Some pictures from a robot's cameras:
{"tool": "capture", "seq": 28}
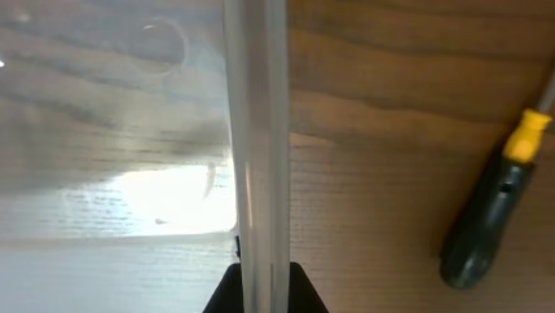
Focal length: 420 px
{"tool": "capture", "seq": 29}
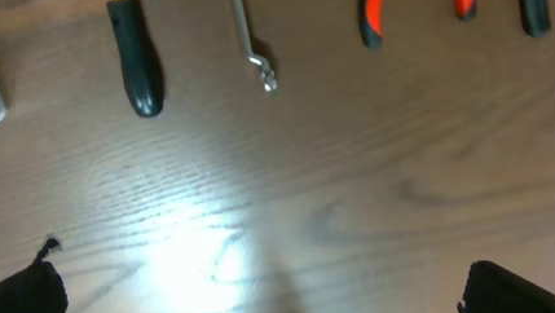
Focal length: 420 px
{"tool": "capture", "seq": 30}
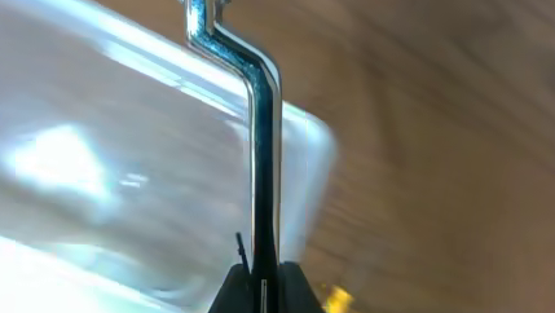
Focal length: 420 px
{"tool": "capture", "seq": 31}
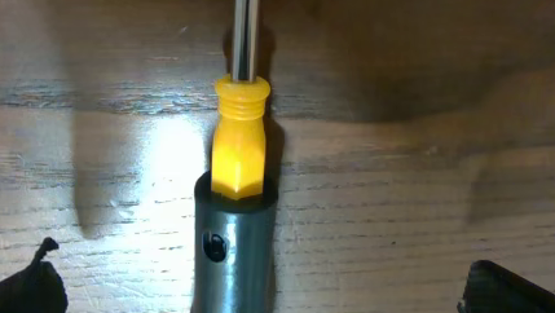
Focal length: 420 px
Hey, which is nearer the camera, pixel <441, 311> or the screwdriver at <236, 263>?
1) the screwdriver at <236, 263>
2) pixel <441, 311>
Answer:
1)
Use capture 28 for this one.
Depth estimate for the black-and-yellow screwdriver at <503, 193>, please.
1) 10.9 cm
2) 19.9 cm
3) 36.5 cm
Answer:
2)
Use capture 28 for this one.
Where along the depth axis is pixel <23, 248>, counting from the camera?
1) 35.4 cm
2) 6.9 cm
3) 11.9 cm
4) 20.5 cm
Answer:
4)
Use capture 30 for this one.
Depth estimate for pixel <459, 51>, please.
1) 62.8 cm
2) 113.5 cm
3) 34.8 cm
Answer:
3)
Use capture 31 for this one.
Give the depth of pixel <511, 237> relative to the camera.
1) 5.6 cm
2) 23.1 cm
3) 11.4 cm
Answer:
3)
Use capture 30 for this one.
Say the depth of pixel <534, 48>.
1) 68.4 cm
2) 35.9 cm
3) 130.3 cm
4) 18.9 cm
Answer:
2)
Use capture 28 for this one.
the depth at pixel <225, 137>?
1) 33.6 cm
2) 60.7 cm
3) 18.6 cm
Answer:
3)
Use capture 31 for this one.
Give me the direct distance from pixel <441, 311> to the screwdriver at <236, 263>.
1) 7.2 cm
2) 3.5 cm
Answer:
1)
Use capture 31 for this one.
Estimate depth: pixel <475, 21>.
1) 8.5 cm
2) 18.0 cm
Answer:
1)
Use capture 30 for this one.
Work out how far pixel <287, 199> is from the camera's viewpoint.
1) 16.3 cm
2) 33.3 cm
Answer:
2)
